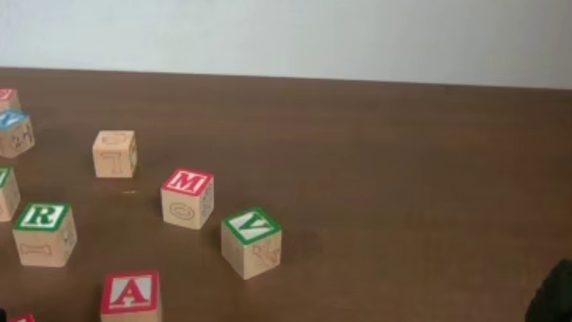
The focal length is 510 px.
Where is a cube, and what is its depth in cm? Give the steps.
Location: (189, 189)
Opposite edges: (187, 170), (187, 226)
Span in the image = 226 - 170 = 56 px
True span ≈ 4.2 cm
Distance from the camera = focal length * true span / span in the image = 510 * 4.2 / 56 = 38.2 cm
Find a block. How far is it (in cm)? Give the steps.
Location: (129, 302)
Opposite edges: (100, 313), (160, 309)
Span in the image = sqrt((160 - 100)^2 + (313 - 309)^2) = 60 px
True span ≈ 3.2 cm
Distance from the camera = focal length * true span / span in the image = 510 * 3.2 / 60 = 27.2 cm
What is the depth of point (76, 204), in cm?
40.2
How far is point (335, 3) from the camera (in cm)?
57.4
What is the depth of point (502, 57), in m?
0.587
